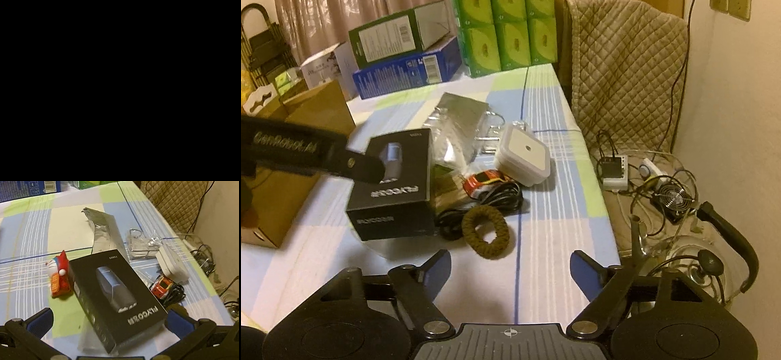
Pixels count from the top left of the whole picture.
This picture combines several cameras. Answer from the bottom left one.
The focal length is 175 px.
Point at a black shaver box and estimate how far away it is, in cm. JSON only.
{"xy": [115, 303], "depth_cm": 20.0}
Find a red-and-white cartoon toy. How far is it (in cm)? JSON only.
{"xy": [59, 276], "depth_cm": 26.4}
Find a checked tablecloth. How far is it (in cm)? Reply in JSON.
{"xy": [22, 264], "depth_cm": 32.4}
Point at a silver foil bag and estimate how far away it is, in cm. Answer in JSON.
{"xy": [103, 229], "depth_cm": 32.2}
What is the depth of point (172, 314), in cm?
11.9
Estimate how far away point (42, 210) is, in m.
0.446
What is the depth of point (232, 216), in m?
0.678
